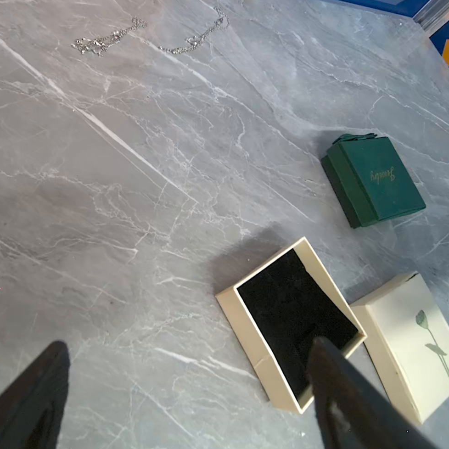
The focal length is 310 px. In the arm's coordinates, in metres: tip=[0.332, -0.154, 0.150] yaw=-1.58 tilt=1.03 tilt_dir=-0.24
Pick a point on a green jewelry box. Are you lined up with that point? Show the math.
Green jewelry box: at (377, 193)
Going straight down, the gripper lands at: (118, 363)
Gap right in the picture ≈ 0.238 m
Gap up in the picture ≈ 0.143 m
Picture right, in the arm's axes = (cos(yaw), sin(yaw)) = (cos(-1.58), sin(-1.58)) = (-0.009, -1.000)
Picture up, in the arm's axes = (-sin(yaw), cos(yaw)) = (1.000, -0.009)
Move = gap right × picture right + gap up × picture up = 0.238 × (-0.009, -1.000) + 0.143 × (1.000, -0.009) = (0.141, -0.239) m
New position = tip + move = (0.332, -0.154) + (0.141, -0.239) = (0.473, -0.393) m
Distance to move = √(0.141² + (-0.239)²) = 0.277 m
Lined up (within 0.02 m)? 0.277 ≥ 0.02, so no
